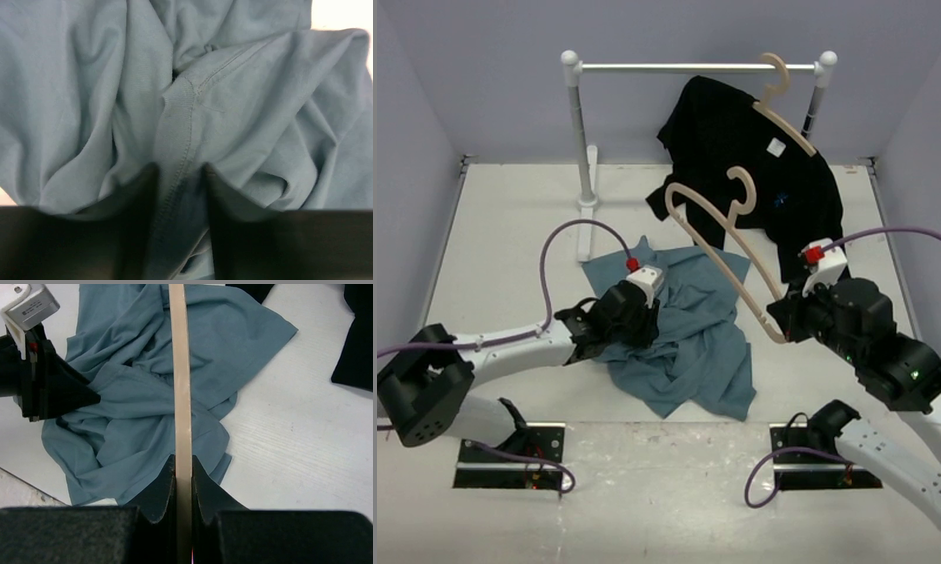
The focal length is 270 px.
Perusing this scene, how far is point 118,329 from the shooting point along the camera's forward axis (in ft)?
1.324

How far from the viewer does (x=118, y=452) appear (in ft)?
1.270

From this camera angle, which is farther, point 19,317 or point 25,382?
point 25,382

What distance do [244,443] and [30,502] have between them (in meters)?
0.349

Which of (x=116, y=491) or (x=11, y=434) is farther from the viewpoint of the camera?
(x=11, y=434)

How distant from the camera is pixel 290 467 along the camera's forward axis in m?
0.365

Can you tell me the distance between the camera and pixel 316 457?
361mm

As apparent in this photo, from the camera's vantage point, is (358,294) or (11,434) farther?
(11,434)

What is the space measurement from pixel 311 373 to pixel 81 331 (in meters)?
0.394

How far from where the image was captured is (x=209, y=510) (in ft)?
0.240

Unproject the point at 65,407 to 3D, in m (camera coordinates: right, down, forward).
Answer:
(-0.155, -0.021, 0.340)

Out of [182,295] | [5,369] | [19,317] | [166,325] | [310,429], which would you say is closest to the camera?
[182,295]

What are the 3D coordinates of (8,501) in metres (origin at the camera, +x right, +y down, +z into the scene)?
(-0.291, 0.127, 0.431)

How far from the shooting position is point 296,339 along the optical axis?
0.400m

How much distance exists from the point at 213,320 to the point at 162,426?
0.177 meters

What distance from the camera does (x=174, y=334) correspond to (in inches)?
4.53

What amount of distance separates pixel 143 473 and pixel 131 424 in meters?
0.074

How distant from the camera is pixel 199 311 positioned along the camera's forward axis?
41.5 centimetres

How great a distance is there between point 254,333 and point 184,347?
1.081 feet

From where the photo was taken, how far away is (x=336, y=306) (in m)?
0.398

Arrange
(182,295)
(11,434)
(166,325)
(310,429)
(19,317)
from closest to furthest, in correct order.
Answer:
(182,295) < (19,317) < (310,429) < (166,325) < (11,434)

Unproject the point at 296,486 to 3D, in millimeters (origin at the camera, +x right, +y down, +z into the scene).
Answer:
(149, 85, 358)

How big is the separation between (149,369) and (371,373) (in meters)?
0.307
